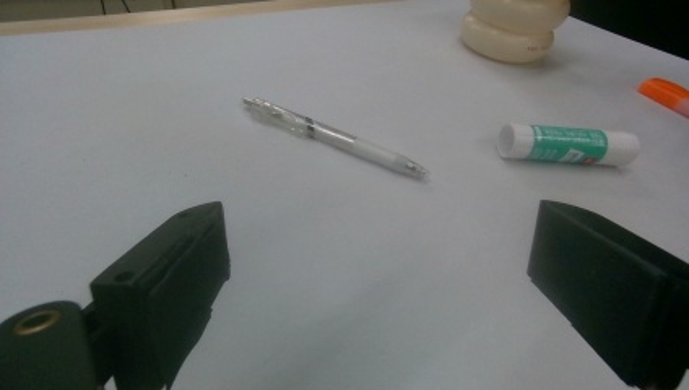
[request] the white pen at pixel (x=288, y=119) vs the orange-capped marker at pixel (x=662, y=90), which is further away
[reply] orange-capped marker
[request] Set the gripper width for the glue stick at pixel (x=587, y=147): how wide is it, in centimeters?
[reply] 2.5
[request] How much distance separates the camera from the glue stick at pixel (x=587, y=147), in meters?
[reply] 0.250
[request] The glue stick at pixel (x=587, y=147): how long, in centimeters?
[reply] 9.9
